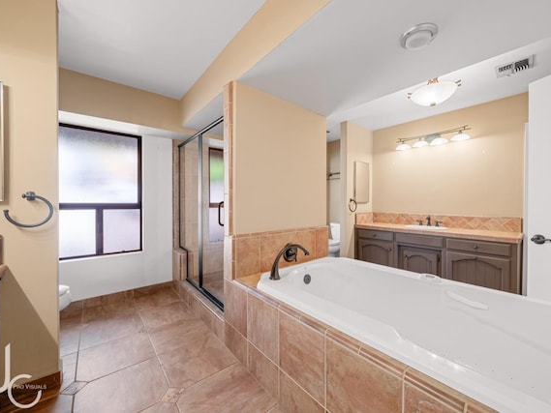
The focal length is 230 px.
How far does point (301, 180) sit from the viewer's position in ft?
7.07

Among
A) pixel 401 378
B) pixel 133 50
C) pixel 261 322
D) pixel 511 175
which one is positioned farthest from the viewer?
pixel 511 175

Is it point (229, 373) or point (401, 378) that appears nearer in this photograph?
point (401, 378)

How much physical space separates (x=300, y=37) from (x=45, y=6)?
60.2 inches

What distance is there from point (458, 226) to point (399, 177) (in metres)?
1.03

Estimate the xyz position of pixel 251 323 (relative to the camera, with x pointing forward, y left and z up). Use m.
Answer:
(1.57, 0.16, -0.78)

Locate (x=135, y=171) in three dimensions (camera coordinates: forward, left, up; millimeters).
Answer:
(2984, 1730, 436)

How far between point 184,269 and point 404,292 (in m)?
2.50

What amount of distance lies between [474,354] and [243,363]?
142 centimetres

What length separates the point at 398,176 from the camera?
3.49m

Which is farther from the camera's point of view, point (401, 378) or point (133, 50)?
point (133, 50)

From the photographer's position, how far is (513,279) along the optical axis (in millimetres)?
2140

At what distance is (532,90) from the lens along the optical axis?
64.0 inches

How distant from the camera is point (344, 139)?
134 inches

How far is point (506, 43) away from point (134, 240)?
12.4ft

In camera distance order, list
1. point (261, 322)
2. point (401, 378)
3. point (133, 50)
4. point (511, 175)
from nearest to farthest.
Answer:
point (401, 378) → point (261, 322) → point (133, 50) → point (511, 175)

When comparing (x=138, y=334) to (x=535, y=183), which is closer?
(x=535, y=183)

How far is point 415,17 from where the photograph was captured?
1099 millimetres

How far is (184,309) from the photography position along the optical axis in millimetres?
2574

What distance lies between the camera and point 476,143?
2.75m

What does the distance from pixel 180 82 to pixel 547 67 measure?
3.38 meters

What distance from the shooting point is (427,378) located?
0.73 metres

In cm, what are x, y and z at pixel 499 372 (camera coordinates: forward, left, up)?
(113, -115, -85)
